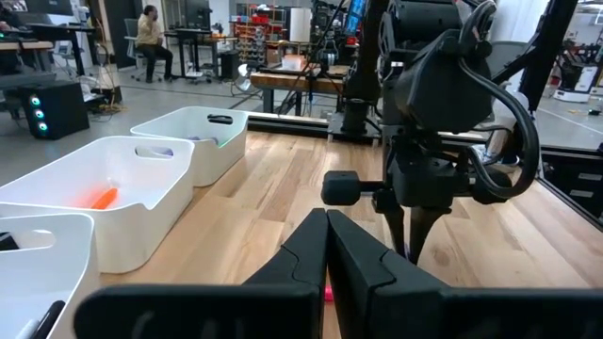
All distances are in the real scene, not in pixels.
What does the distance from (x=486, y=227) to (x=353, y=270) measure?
0.44 meters

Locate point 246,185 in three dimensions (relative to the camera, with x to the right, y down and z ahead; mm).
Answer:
(-93, 22, 499)

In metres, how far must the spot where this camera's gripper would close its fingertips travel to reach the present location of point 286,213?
0.33

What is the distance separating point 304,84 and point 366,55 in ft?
3.81

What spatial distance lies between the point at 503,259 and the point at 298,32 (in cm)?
218.1

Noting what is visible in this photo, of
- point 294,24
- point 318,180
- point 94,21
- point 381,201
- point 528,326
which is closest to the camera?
point 528,326

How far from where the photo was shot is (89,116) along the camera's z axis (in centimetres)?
330.7

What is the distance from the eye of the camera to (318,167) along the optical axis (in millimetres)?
585

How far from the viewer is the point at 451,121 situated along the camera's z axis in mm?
240

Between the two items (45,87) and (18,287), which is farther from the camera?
(45,87)

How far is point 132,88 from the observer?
4.67 m

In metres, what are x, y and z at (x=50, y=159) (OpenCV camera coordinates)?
(-1.998, -0.101, 2.380)

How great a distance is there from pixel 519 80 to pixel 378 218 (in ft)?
1.63

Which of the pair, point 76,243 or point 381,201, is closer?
point 76,243

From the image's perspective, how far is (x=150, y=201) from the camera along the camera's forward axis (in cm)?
43.4

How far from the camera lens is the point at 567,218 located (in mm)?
463

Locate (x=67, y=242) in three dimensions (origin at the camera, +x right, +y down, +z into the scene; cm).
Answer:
(-20.5, 6.1, 26.1)

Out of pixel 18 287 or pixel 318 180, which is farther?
pixel 318 180

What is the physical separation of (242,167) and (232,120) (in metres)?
0.12

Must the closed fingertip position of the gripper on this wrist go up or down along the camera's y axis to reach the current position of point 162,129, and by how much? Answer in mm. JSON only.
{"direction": "up", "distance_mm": 96}

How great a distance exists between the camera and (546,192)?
0.55 meters

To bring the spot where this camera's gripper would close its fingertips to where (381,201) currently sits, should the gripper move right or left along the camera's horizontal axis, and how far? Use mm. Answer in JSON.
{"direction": "right", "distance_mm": 74}

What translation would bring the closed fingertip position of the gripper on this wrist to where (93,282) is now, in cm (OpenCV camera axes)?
(-18.3, 7.2, 13.9)

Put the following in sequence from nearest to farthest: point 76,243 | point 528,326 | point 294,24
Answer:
point 528,326
point 76,243
point 294,24

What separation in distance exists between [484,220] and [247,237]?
34.2 centimetres

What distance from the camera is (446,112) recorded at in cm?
23.9

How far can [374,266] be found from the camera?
0.07 metres
